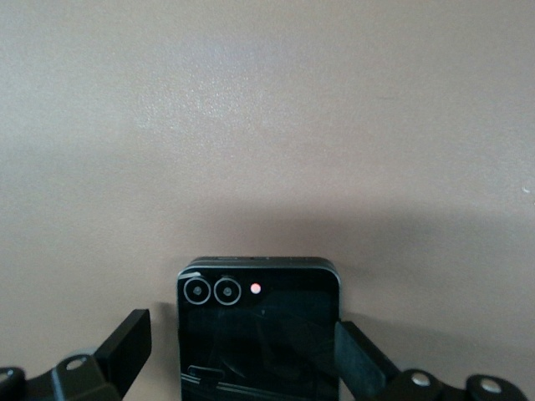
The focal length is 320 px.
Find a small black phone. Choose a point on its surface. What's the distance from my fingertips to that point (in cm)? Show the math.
Where the fingertips would meet: at (248, 319), depth ~ 16.4 cm
Small black phone: at (259, 317), depth ~ 13.9 cm
Forward = object depth - fingertip depth = 13.9 - 16.4 = -2.5 cm
Right of the fingertips ~ 0.6 cm
Down from the fingertips ~ -1.0 cm
Straight-line distance = sqrt(forward**2 + right**2 + down**2) = sqrt((-2.5)**2 + 0.6**2 + (-1.0)**2) = 2.8 cm
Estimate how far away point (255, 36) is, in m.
0.14
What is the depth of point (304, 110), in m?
0.14
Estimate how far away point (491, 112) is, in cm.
13.9
